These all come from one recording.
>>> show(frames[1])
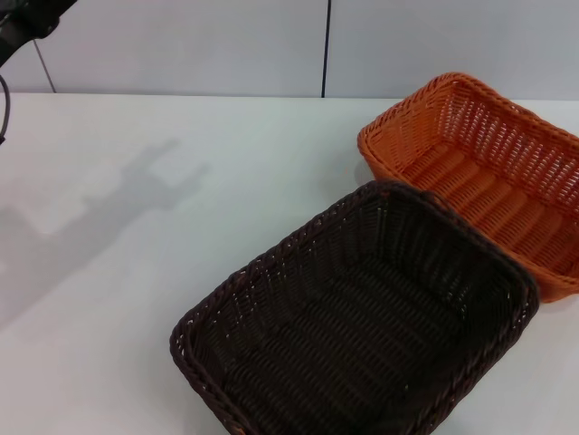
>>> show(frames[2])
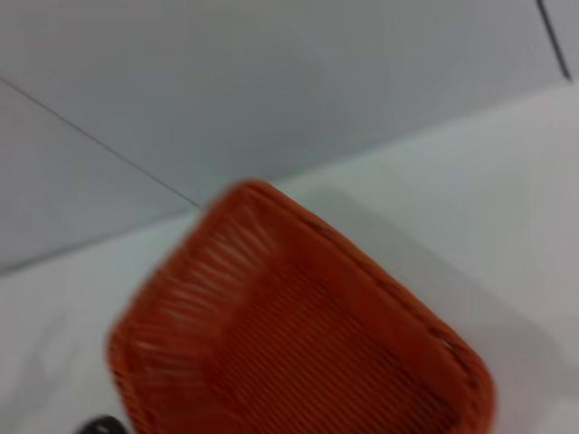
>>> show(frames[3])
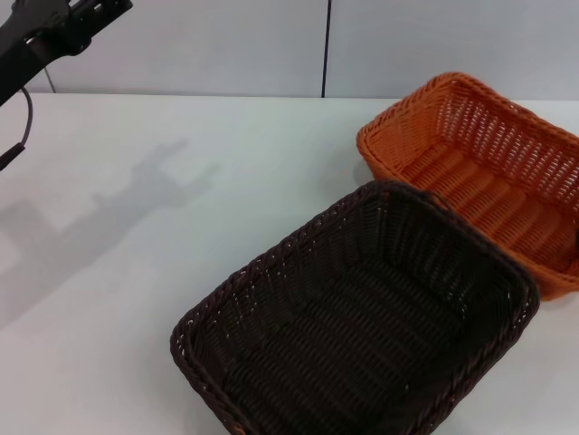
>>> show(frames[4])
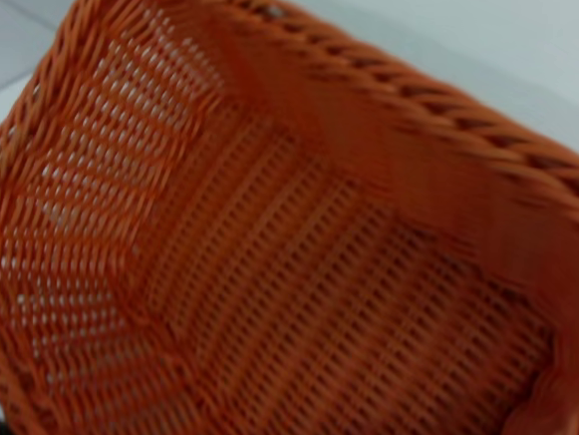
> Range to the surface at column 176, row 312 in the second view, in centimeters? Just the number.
54.4
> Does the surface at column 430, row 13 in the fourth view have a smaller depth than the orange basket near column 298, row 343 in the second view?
yes
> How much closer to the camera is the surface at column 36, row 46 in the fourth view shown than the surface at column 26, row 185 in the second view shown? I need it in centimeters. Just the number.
12.2
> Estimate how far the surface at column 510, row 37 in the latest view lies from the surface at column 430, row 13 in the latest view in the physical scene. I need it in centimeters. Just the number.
4.9
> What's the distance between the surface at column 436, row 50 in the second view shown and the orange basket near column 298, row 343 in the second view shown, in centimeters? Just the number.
29.1
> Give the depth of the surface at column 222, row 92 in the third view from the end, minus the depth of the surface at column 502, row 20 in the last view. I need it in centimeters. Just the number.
14.7
